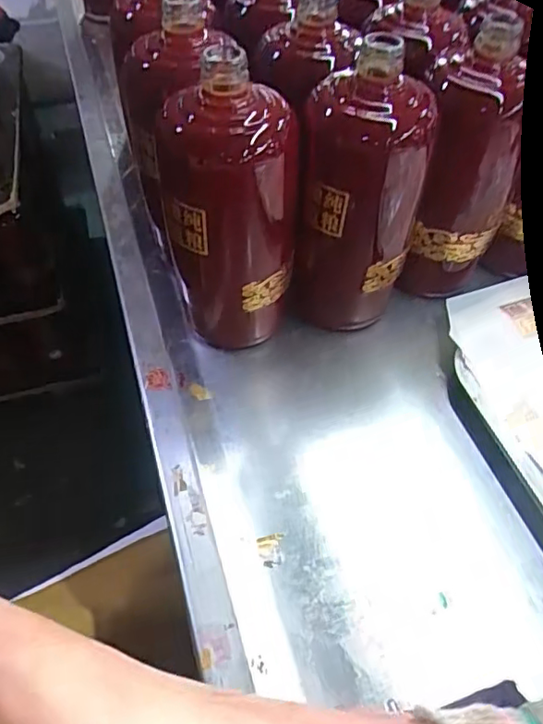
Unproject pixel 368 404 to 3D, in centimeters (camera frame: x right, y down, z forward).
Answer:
(6.7, 2.9, 39.9)

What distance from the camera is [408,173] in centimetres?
35.7

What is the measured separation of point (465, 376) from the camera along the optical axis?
0.392m

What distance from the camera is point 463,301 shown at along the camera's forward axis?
0.437 metres

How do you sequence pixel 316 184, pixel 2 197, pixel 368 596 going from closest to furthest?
pixel 368 596
pixel 316 184
pixel 2 197

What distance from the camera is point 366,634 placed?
0.300 m

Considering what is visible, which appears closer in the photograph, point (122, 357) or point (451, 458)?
point (451, 458)

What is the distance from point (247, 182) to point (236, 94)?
46 mm

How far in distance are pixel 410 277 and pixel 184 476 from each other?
9.32 inches

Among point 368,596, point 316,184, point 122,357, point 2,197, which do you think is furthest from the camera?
point 122,357

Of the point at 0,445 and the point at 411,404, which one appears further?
the point at 0,445

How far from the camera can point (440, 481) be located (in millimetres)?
363

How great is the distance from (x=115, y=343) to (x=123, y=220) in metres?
0.686

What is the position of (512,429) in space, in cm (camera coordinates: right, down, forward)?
(15.8, 4.4, 37.8)

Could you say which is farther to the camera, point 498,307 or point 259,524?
point 498,307

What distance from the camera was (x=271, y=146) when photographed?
0.326 metres

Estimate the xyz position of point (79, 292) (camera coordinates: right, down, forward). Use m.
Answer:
(-0.361, -0.131, 1.089)

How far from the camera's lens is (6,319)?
992mm

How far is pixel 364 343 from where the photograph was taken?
438mm

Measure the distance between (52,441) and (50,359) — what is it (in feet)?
0.659

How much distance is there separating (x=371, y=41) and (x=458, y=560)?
0.982ft

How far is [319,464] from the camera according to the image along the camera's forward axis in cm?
36.4

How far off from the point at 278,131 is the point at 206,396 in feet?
0.581
